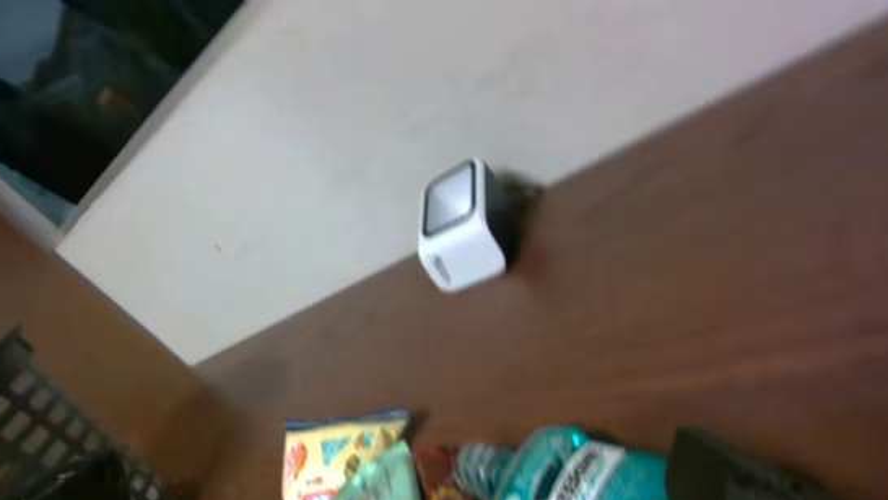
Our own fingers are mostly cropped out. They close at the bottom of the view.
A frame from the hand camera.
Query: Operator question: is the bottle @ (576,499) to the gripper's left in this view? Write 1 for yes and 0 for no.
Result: 0
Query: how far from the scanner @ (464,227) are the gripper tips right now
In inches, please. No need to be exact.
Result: Estimated at 17 in.
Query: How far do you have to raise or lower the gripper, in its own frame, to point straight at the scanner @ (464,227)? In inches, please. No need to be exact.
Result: Move 3 in down.
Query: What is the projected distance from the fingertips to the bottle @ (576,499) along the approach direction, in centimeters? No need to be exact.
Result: Approx. 12 cm.
